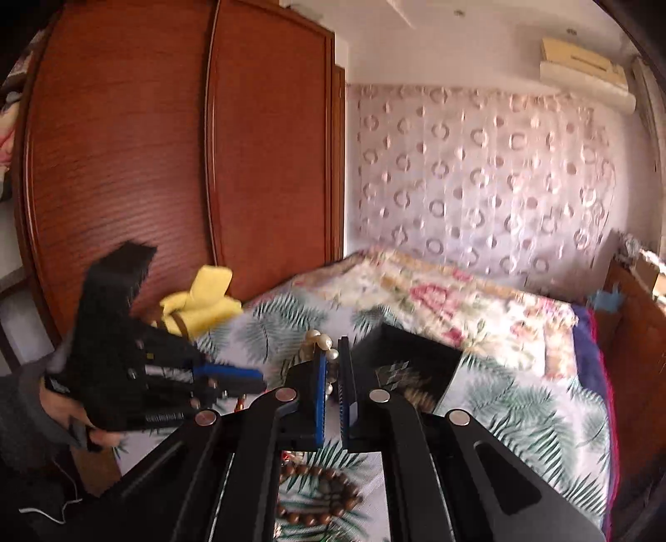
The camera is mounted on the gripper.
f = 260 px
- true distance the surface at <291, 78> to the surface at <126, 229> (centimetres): 97
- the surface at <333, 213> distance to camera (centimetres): 146
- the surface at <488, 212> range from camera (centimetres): 167
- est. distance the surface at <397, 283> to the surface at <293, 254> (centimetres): 55
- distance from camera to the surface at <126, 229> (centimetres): 63
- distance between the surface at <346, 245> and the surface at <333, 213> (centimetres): 113
